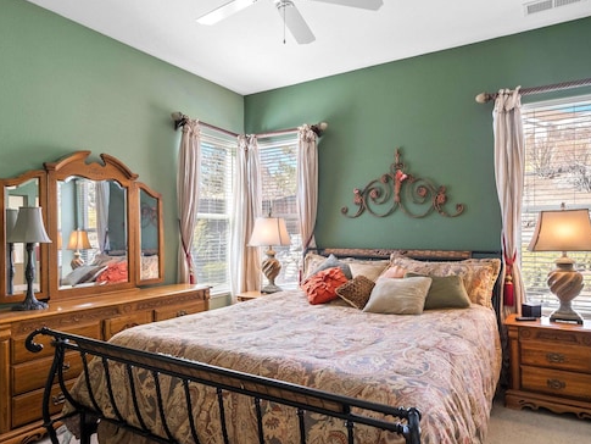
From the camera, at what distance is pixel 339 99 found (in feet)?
14.7

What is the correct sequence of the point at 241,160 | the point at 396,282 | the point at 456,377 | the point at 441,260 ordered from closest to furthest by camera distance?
the point at 456,377, the point at 396,282, the point at 441,260, the point at 241,160

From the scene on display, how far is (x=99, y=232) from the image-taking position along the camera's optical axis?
3469 mm

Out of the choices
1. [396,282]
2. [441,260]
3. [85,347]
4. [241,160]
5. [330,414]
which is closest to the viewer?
[330,414]

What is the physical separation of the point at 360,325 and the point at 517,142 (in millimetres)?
2110

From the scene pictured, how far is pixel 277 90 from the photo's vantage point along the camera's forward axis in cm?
494

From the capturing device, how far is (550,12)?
3.20m

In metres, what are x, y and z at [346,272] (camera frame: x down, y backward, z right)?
(0.45, -3.67, 0.46)

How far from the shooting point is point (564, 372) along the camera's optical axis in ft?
9.06

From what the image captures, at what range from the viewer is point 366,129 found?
428 centimetres

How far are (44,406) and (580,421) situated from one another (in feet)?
10.7

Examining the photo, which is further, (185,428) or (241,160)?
(241,160)

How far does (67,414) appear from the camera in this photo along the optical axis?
2248 mm

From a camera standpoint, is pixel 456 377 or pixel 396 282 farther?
pixel 396 282

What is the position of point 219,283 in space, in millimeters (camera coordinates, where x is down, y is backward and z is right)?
(714, -4774, -871)

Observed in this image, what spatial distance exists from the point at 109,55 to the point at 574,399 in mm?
4494

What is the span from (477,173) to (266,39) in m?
2.23

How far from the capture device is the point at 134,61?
3.86 m

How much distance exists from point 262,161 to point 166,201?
136 centimetres

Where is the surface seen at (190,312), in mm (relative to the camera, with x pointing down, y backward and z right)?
(814, -3696, -936)

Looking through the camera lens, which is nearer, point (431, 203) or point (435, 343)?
point (435, 343)

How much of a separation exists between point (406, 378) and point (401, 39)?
3.10 m

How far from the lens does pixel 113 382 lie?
7.09 ft
